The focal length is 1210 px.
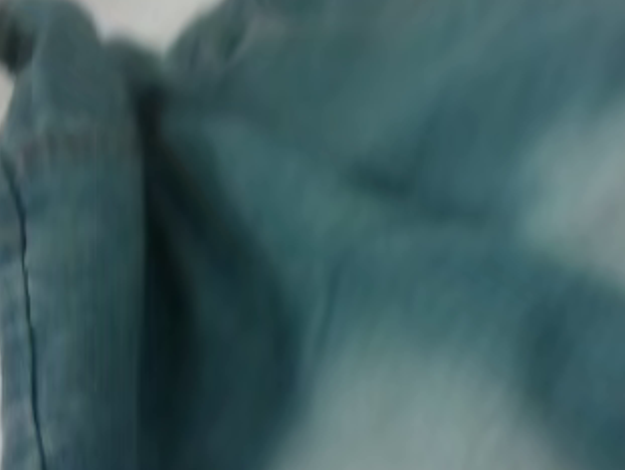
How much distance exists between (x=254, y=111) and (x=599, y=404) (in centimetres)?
23.4

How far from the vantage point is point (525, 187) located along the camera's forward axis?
0.380 metres

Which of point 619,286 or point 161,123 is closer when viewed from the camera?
point 619,286

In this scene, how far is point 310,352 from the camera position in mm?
373

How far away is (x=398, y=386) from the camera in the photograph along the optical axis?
0.340m

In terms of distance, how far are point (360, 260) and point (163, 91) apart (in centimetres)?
19.0

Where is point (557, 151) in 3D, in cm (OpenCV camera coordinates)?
(7.7, -2.6, 38.2)

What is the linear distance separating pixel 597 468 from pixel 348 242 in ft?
0.417

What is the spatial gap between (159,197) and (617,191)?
0.638 ft

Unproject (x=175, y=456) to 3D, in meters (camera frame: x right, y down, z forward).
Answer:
(-0.043, 0.069, 0.379)

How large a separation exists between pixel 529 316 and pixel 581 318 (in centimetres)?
1.5

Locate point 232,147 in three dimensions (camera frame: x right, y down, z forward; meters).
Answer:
(-0.031, -0.034, 0.467)

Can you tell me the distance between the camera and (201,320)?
419mm

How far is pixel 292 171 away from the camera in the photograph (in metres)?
0.435

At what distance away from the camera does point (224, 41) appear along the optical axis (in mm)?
540

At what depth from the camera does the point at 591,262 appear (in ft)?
1.127

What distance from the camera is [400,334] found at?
1.156 ft

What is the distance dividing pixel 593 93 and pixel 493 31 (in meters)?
0.061

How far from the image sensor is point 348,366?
35.8 cm
